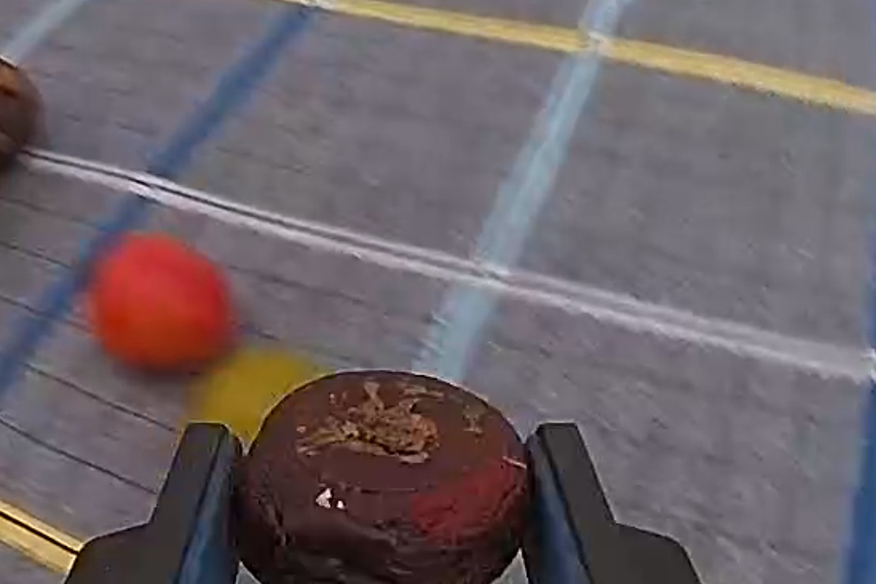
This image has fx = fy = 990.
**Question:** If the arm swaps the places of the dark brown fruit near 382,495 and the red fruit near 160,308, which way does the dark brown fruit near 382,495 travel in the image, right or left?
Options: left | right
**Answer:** left

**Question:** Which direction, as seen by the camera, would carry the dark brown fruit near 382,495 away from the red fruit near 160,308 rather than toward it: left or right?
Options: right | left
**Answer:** right

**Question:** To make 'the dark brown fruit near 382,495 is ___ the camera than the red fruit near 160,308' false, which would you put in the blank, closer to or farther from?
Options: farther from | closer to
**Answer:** farther from

